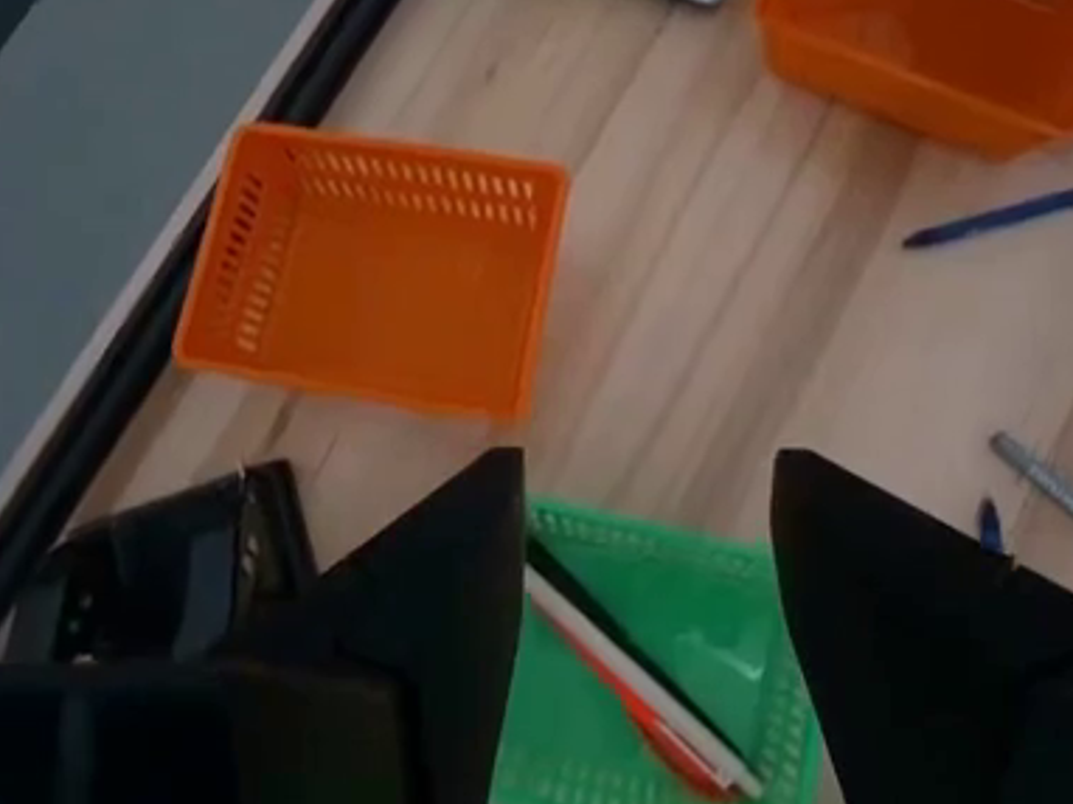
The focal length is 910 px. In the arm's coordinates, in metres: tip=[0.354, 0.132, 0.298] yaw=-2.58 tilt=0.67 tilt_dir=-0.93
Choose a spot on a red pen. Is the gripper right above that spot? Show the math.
Red pen: pixel (633, 678)
Where the gripper would land: (653, 601)
Error right in the image ≈ -0.009 m
Error up in the image ≈ -0.031 m
Image right, in the arm's axes = (cos(yaw), sin(yaw)) = (cos(-2.58), sin(-2.58)) = (-0.846, -0.533)
Image up, in the arm's axes = (-sin(yaw), cos(yaw)) = (0.533, -0.846)
Move = error right × image right + error up × image up = -0.009 × (-0.846, -0.533) + (-0.031) × (0.533, -0.846) = (-0.009, 0.031) m
Target = tip + move = (0.354, 0.132) + (-0.009, 0.031) = (0.345, 0.163) m
Length of the move = √((-0.009)² + 0.031²) = 0.032 m
Lined up (within 0.02 m)? 0.032 ≥ 0.02, so no
